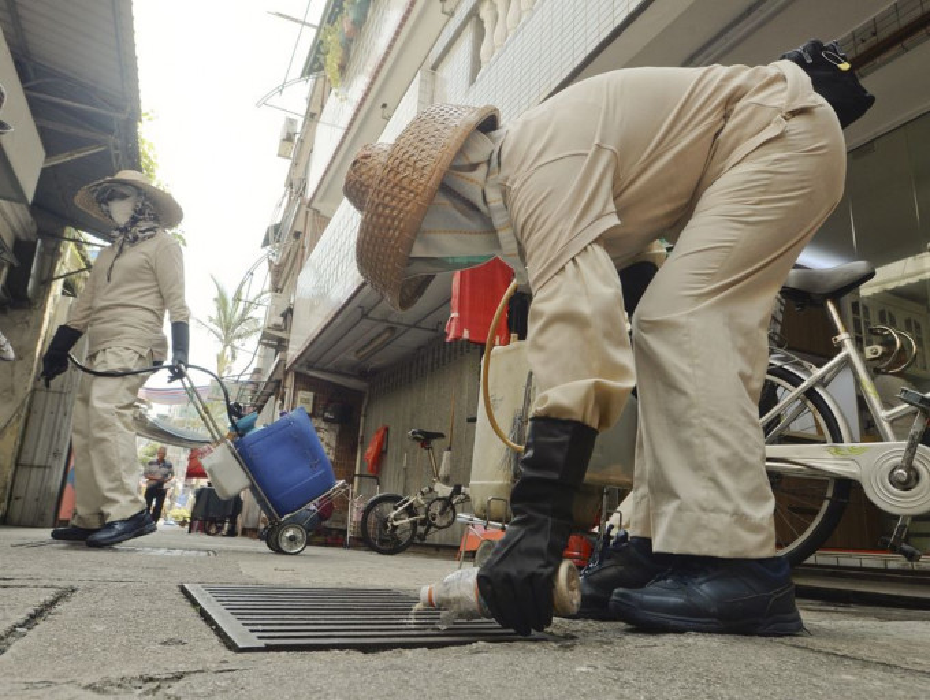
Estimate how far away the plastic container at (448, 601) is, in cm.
111.7
